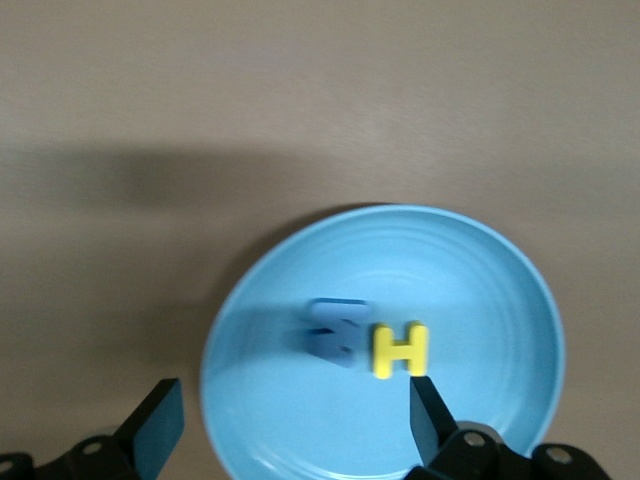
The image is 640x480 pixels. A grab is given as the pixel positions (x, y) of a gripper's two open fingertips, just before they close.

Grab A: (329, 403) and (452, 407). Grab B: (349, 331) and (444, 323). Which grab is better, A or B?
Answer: B

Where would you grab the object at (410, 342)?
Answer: [[353, 349], [439, 345]]

